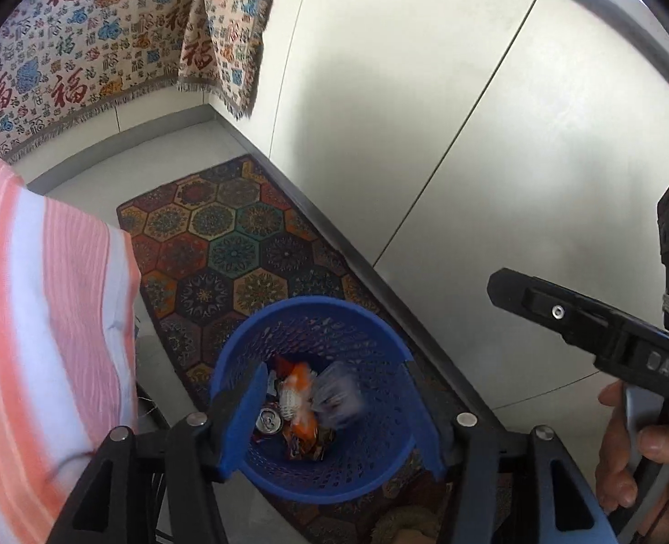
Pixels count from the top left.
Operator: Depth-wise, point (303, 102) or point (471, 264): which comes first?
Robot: Point (471, 264) is closer.
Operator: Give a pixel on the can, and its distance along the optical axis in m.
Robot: (269, 419), 0.420 m
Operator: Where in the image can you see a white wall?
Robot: (427, 111)
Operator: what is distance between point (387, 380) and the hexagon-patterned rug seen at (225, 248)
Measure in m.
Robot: Close to 0.470 m.
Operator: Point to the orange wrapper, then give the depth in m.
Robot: (301, 391), 0.441 m
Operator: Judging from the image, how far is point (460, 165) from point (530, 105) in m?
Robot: Straight line: 0.141 m.
